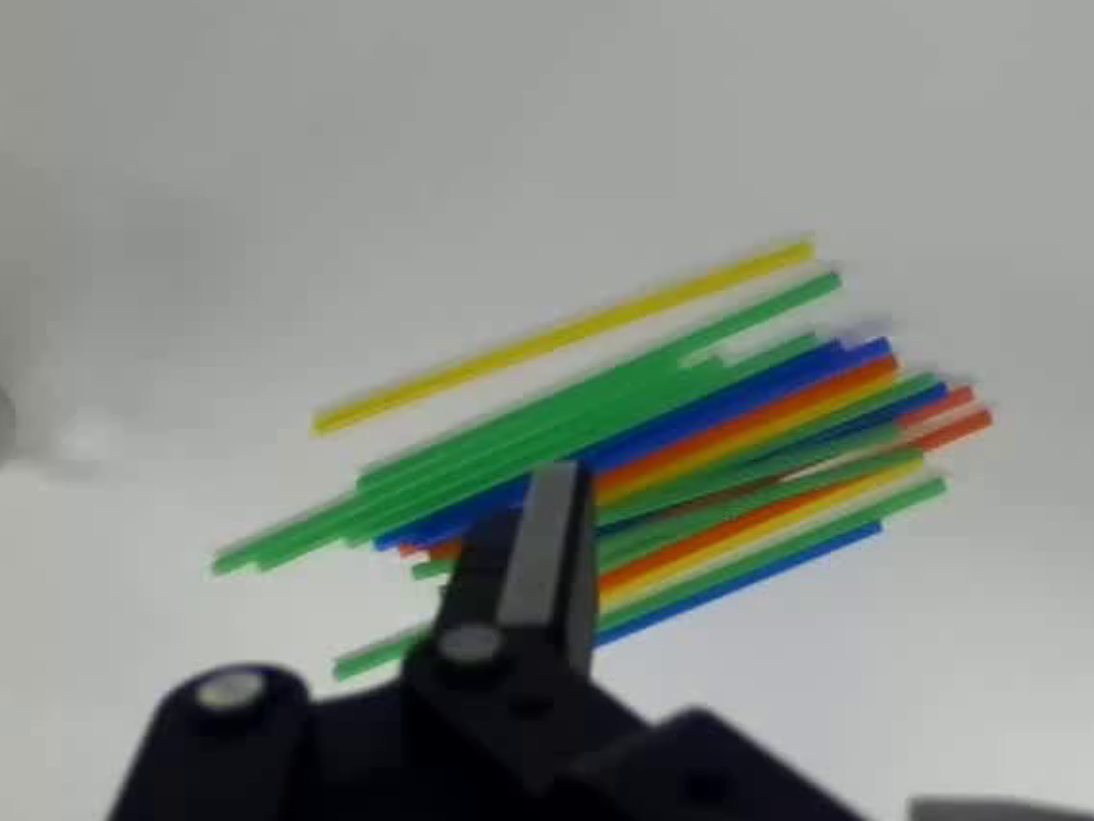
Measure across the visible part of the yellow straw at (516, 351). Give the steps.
Physical span: about 24.8 cm
Edge pixels: (314, 424), (812, 245)
Apparent span = sqrt((812 - 314)^2 + (424 - 245)^2) = 529 px
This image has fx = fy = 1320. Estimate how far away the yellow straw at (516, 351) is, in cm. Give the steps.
Depth = focal length * physical span / apparent span = 1320 * 24.8 / 529 = 61.9 cm
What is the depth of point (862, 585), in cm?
69.2
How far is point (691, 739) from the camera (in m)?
0.095
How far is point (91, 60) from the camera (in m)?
0.541
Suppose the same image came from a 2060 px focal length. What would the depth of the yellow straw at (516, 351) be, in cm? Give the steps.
Depth = focal length * physical span / apparent span = 2060 * 24.8 / 529 = 96.6 cm
